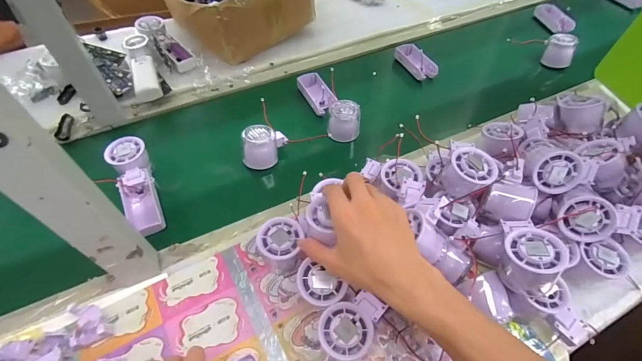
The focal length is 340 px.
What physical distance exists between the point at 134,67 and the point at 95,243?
1.461ft

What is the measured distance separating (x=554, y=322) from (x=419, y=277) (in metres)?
0.216

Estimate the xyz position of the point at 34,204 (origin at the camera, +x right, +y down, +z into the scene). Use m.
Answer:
(-0.237, 0.020, 0.278)

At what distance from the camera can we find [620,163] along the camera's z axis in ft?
1.491

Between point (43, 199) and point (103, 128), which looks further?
point (103, 128)

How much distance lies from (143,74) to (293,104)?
294 millimetres

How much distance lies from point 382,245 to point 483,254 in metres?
0.195

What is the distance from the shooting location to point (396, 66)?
780mm

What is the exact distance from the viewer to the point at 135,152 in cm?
52.1

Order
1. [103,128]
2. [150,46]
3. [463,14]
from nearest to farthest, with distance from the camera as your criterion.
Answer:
1. [103,128]
2. [150,46]
3. [463,14]

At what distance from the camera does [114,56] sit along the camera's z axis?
2.164ft

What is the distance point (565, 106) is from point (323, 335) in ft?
1.676

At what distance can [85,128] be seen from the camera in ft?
2.000

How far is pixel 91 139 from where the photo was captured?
620 mm

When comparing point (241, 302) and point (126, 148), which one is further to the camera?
point (126, 148)

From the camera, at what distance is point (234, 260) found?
1.487ft

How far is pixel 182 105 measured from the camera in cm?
67.3

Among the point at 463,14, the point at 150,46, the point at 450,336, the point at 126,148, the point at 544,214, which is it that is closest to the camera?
the point at 450,336

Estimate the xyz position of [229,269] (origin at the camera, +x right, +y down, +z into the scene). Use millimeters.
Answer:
(-121, 119, 445)

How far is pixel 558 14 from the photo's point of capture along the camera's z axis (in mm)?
834

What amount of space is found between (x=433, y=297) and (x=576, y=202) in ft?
0.844

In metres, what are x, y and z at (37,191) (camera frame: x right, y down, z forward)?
(-0.232, 0.009, 0.274)

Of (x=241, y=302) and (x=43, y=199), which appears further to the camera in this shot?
(x=241, y=302)
